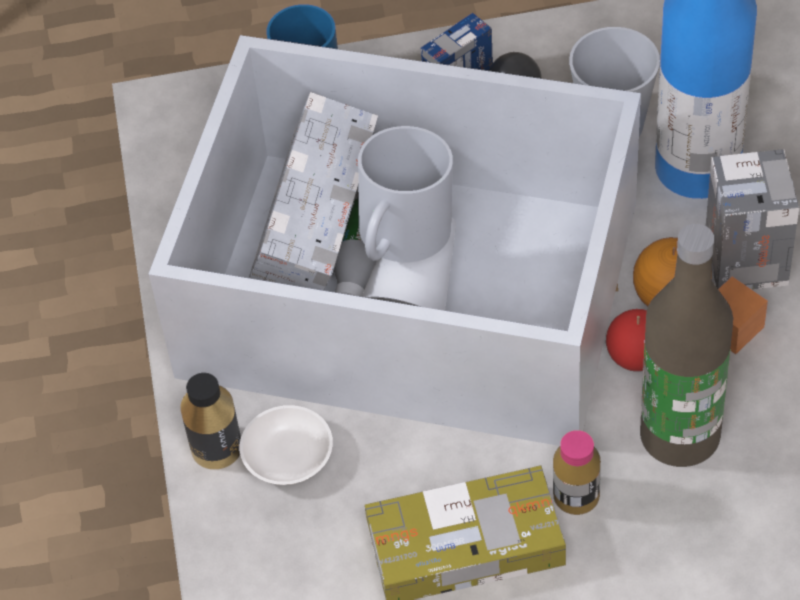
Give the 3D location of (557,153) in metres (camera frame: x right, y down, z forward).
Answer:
(0.156, -0.145, 2.210)

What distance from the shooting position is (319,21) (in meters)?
2.325

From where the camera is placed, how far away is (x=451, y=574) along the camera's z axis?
1992mm

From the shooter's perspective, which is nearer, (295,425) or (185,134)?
(295,425)

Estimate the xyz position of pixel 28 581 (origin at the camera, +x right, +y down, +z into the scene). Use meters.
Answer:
(-0.465, 0.352, 2.791)

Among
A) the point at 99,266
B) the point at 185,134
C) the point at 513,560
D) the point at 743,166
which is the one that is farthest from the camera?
the point at 99,266

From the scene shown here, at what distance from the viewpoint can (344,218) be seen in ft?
7.005

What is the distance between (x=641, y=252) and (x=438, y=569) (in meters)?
0.392

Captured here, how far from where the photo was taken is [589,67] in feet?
7.543

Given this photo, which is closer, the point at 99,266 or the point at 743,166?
the point at 743,166

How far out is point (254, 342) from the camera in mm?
2085

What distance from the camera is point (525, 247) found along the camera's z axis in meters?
2.238

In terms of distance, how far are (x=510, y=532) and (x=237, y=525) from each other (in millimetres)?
259

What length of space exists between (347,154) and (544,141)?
197 millimetres

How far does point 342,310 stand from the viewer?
2.006m

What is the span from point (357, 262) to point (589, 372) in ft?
0.854

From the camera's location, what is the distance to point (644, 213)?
7.410ft

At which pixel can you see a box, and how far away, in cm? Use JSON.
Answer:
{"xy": [752, 218], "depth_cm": 210.2}
